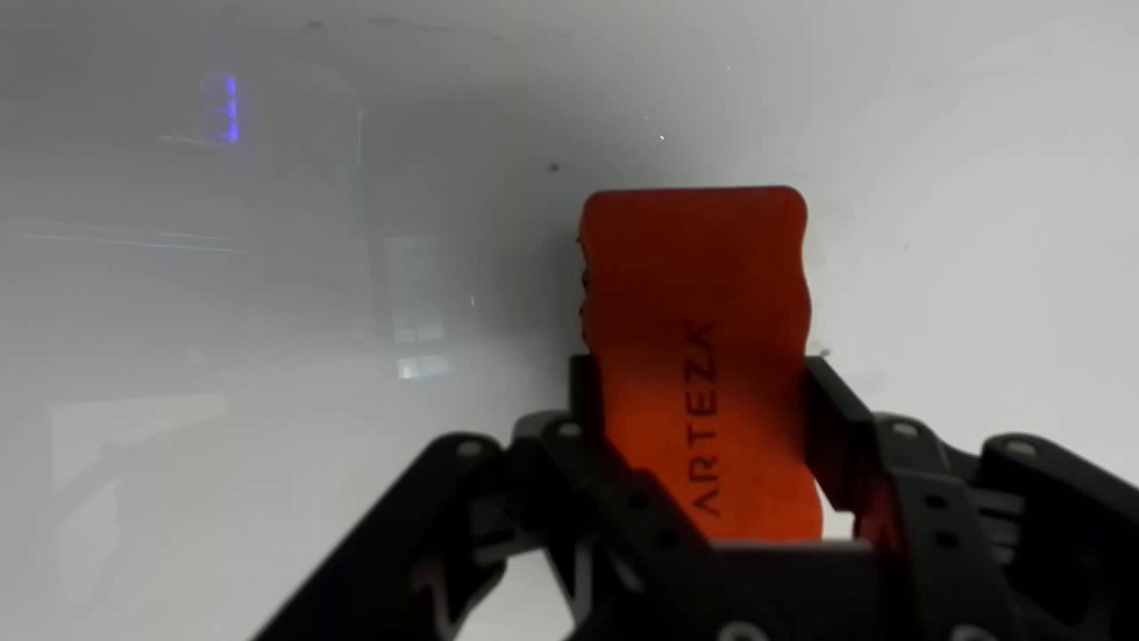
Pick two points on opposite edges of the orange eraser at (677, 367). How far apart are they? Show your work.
Real size ≈ 4.8 cm
Edges: (598, 371), (802, 361)
Size in the image = √((802 − 598)² + (371 − 361)²) = 204 px
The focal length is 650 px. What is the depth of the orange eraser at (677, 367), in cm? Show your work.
Distance = focal length × real size ÷ size in the image = 650 × 4.8 ÷ 204 = 15.3 cm
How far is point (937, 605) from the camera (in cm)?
7.4
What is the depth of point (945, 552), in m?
0.085
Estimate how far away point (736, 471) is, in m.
0.150
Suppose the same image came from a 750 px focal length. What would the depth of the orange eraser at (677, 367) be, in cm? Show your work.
Distance = focal length × real size ÷ size in the image = 750 × 4.8 ÷ 204 = 17.6 cm
